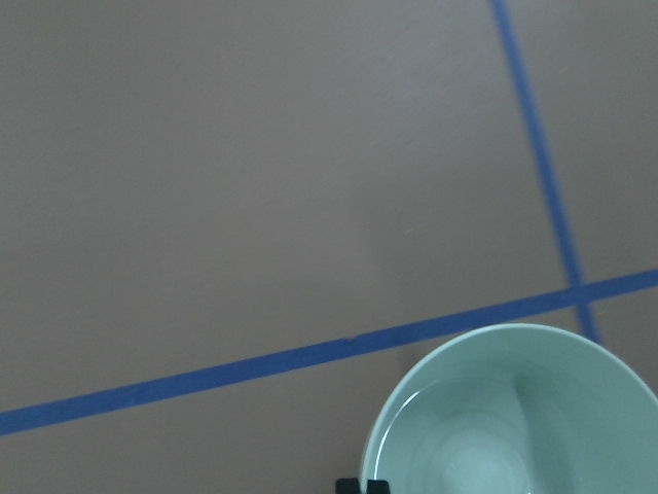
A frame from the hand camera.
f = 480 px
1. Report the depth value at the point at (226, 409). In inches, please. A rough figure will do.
10 inches
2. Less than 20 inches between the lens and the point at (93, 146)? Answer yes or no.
Yes
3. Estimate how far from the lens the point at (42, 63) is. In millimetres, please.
268 millimetres
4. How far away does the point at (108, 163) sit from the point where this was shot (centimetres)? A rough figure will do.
26 centimetres
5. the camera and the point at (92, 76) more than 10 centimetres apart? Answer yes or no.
Yes
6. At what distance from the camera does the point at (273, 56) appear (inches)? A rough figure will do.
12 inches
